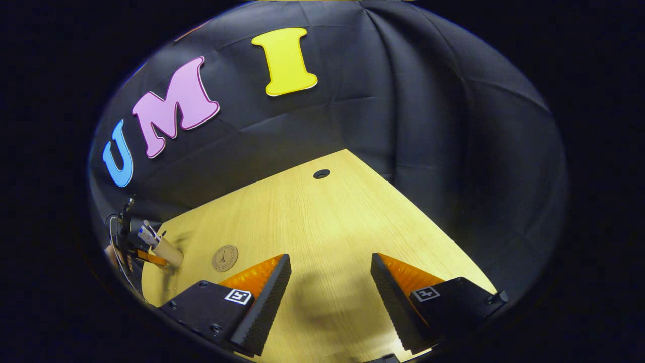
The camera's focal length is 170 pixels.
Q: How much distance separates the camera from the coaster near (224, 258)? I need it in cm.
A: 28.3 cm
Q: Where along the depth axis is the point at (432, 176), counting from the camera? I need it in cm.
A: 46.2 cm
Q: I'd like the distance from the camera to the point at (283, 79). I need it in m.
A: 0.379 m
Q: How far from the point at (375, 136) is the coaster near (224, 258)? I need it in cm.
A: 62.6 cm
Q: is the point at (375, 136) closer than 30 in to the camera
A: Yes
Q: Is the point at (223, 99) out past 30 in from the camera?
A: No
